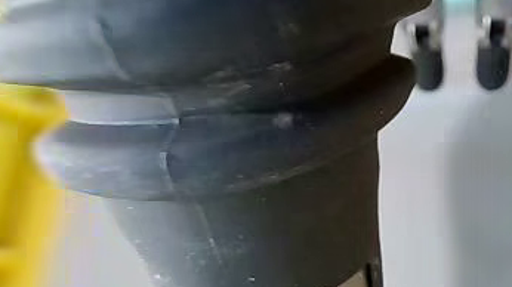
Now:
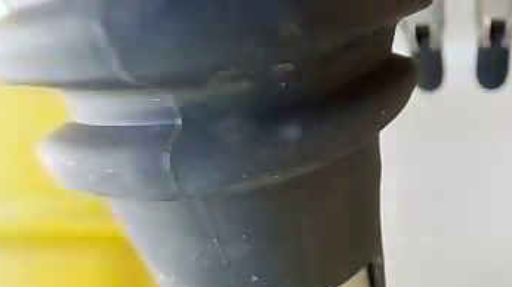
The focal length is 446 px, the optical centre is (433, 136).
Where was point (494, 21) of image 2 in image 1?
on the gripper
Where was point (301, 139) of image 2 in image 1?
on the gripper
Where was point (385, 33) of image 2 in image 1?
on the gripper
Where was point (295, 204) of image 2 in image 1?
on the gripper
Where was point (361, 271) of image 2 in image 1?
on the gripper
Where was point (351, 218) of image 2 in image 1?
on the gripper
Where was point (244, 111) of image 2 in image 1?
on the gripper
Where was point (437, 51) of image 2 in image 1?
on the gripper
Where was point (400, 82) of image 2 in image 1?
on the gripper
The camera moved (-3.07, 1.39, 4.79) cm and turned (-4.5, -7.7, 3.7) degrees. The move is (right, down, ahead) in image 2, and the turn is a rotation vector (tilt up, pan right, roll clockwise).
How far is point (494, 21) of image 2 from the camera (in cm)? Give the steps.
Same point in image 1: it moves with the camera, so can't triangulate
Estimated depth: about 16.7 cm
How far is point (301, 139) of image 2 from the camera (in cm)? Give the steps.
Same point in image 1: it moves with the camera, so can't triangulate
Estimated depth: about 6.1 cm
